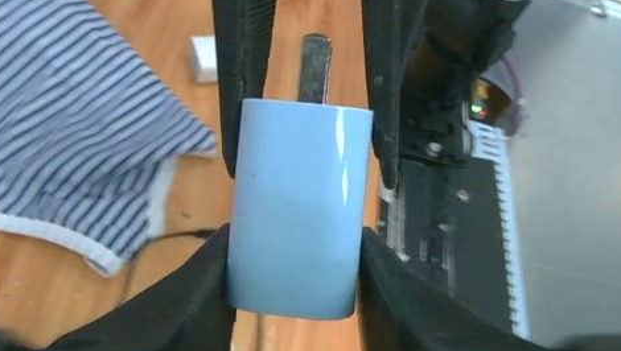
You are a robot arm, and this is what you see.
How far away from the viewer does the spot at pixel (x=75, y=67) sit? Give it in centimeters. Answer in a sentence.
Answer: The distance from the camera to the spot at pixel (x=75, y=67) comes out to 46.3 cm.
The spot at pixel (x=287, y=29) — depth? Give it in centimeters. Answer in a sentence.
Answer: The spot at pixel (x=287, y=29) lies at roughly 59.7 cm from the camera.
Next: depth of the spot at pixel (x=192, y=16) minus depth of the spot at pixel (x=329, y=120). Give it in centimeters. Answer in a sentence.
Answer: The spot at pixel (x=192, y=16) is farther from the camera than the spot at pixel (x=329, y=120) by 46.2 cm.
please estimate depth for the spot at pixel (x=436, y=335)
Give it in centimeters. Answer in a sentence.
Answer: Judging by eye, the spot at pixel (x=436, y=335) is 7.7 cm from the camera.
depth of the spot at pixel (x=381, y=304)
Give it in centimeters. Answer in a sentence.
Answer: In this image, the depth of the spot at pixel (x=381, y=304) is roughly 9.8 cm.
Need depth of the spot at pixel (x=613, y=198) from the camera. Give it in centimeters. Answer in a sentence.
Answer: The distance from the camera to the spot at pixel (x=613, y=198) comes out to 58.1 cm.
